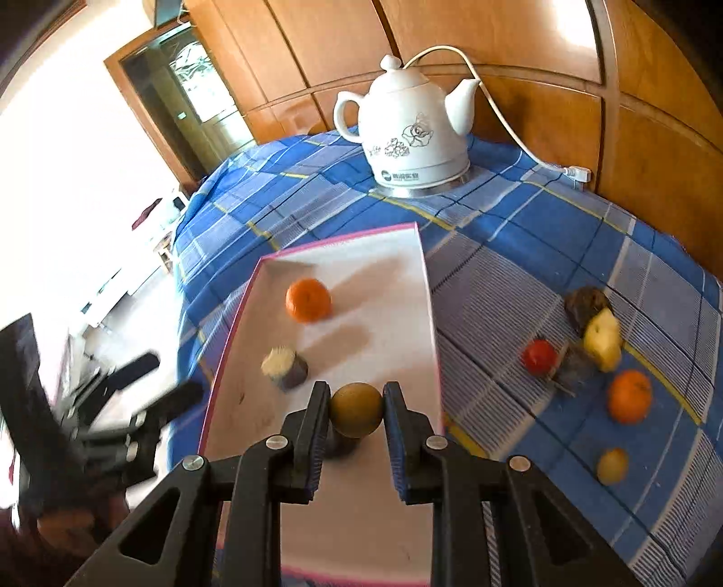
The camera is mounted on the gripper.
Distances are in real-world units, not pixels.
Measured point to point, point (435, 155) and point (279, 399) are 32.3 cm apart.
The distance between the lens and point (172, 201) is 167.4 cm.
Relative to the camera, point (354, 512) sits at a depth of 15.3 cm.
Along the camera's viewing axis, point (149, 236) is 167.7 cm out.
